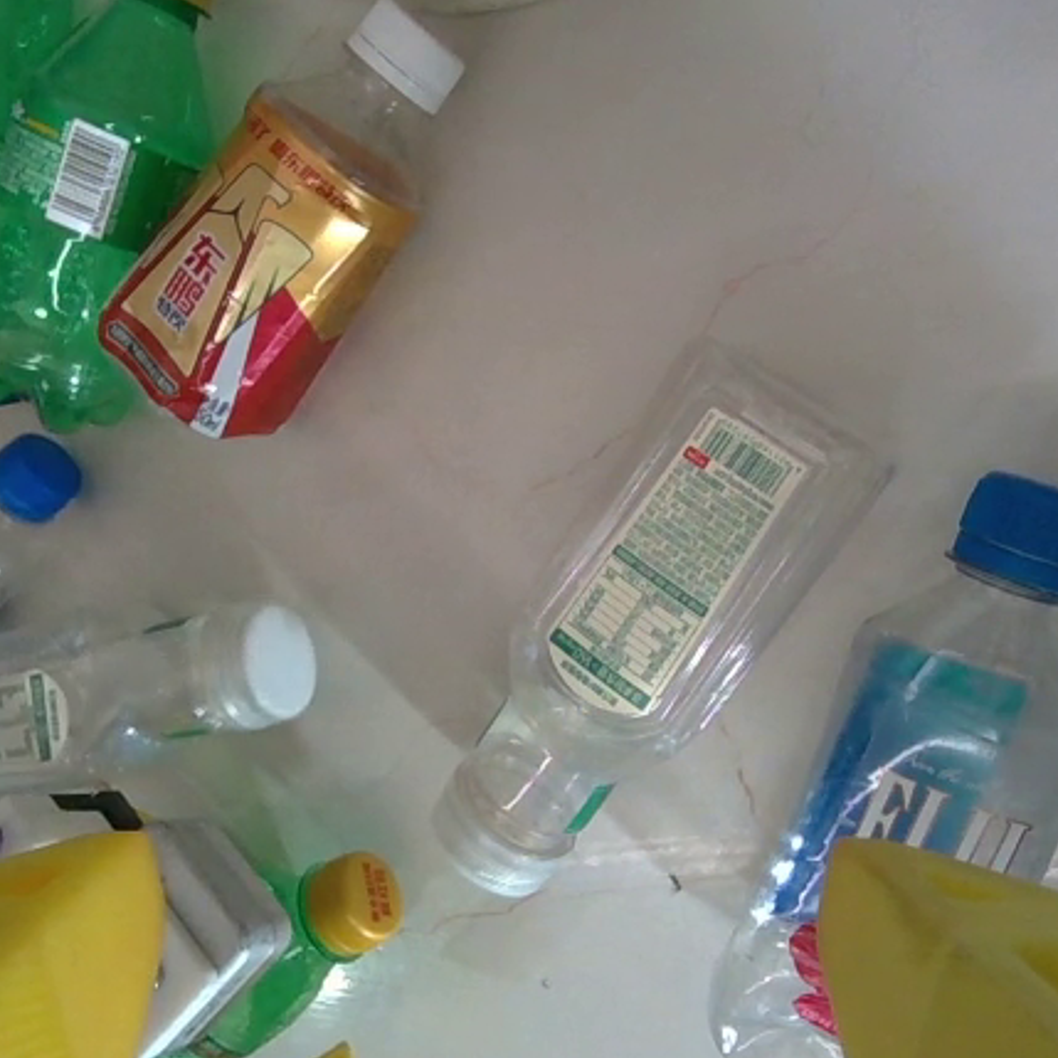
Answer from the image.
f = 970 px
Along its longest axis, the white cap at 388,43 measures 3.0 cm.
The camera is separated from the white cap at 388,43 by 26.0 cm.
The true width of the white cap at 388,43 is 1.6 cm.
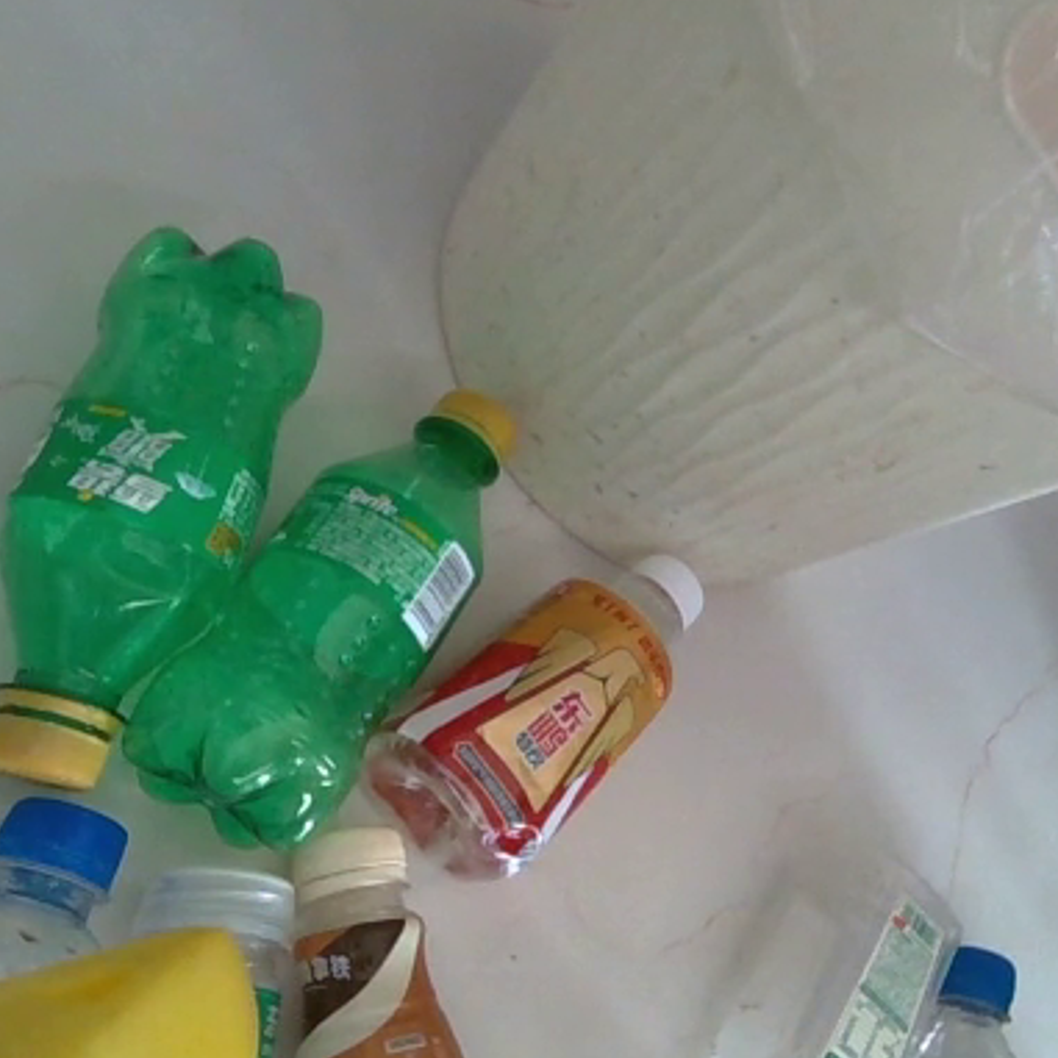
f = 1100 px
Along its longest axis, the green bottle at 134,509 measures 16.2 cm.
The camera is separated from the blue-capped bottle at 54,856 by 27.1 cm.
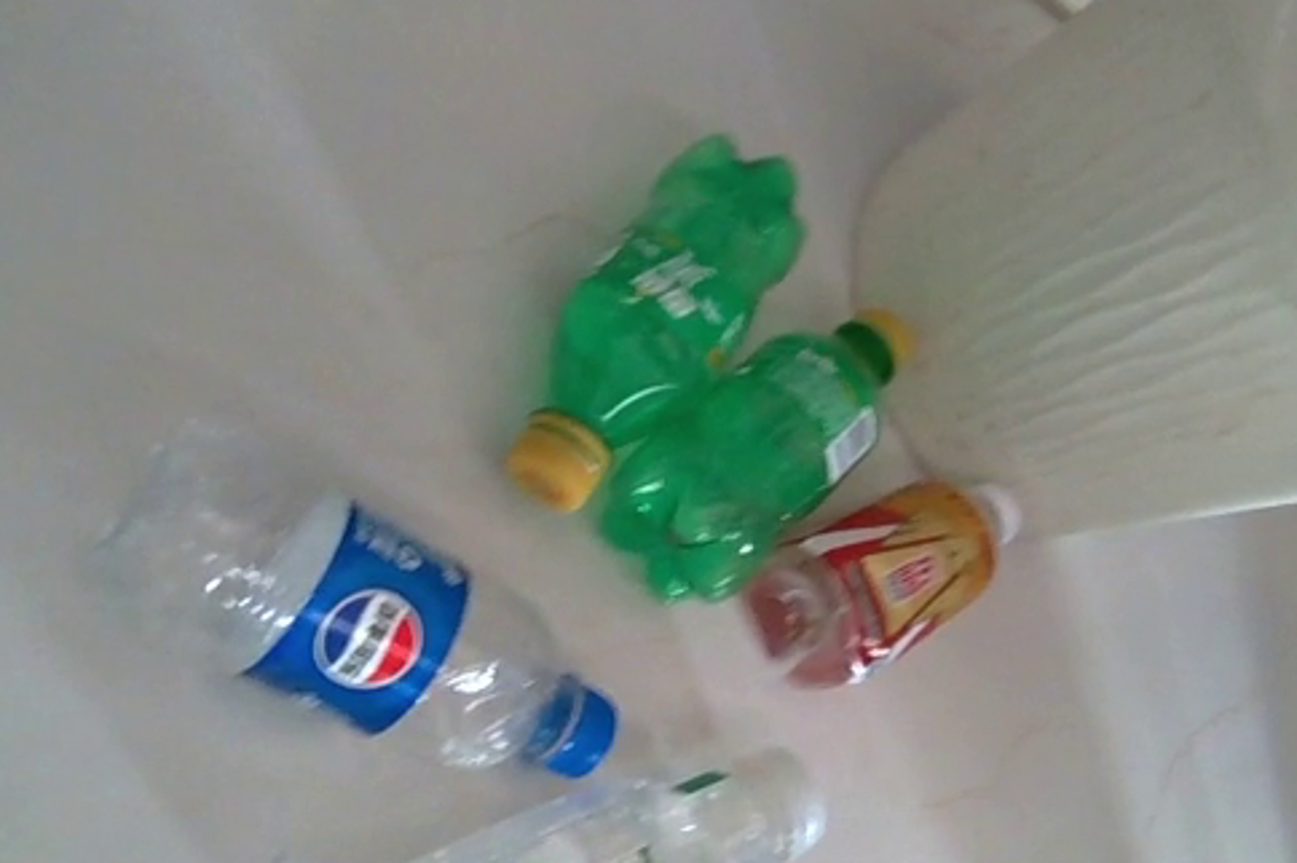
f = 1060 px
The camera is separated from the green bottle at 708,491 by 35.9 cm.
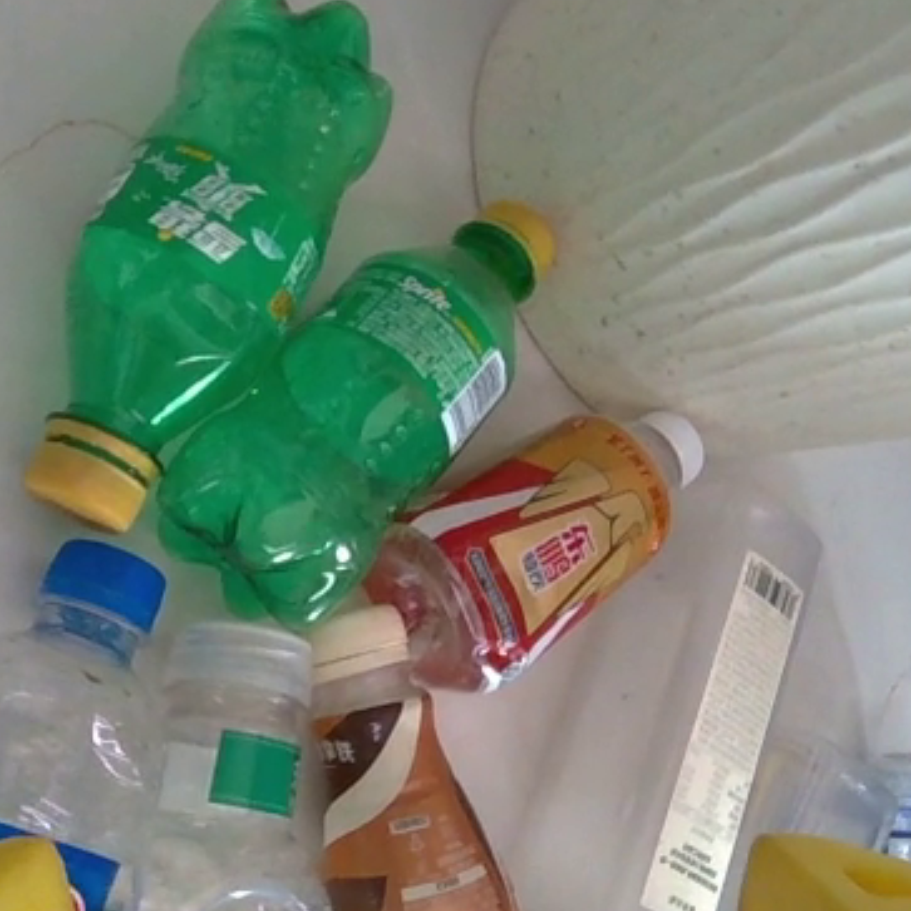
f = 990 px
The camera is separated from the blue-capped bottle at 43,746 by 22.3 cm.
